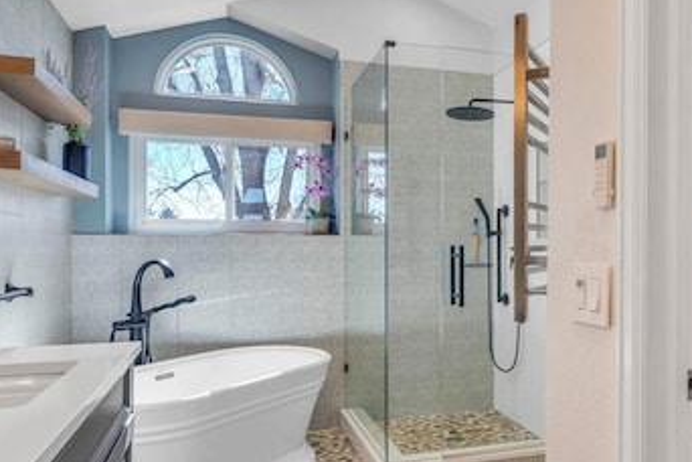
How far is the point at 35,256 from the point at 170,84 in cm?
152

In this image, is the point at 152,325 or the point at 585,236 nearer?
the point at 585,236

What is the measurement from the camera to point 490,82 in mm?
3610

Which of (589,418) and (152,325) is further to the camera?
(152,325)

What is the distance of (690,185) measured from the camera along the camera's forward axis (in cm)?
105

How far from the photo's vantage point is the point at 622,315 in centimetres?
104

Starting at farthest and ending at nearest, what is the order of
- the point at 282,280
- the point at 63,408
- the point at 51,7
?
1. the point at 282,280
2. the point at 51,7
3. the point at 63,408

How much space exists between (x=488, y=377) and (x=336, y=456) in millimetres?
993

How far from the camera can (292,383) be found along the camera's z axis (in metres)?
3.09

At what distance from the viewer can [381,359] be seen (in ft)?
11.3

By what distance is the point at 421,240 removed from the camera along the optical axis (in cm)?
348

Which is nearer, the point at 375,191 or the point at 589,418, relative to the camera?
the point at 589,418

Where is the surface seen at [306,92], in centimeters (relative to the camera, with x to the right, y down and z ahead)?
(-24, -93, 419)

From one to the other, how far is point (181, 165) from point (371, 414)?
1962mm

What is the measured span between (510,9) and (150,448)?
307 centimetres

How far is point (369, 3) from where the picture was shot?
13.5 ft

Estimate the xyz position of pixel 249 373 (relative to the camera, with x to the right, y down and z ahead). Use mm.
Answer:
(-521, 805, 3524)

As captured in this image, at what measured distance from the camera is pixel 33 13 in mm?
2925

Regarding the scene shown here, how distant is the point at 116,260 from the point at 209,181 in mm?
749

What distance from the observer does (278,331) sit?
12.7 ft

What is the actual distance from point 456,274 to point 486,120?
0.93m

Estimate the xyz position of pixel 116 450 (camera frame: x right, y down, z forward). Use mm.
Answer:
(-550, 538, 1574)

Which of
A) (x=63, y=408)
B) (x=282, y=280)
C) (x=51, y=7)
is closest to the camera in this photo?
(x=63, y=408)
